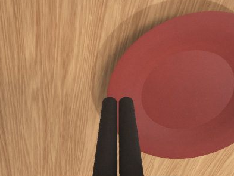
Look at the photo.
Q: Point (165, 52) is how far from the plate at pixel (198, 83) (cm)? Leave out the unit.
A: 8
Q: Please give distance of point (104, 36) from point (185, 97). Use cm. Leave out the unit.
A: 16
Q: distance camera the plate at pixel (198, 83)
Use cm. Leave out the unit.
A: 27
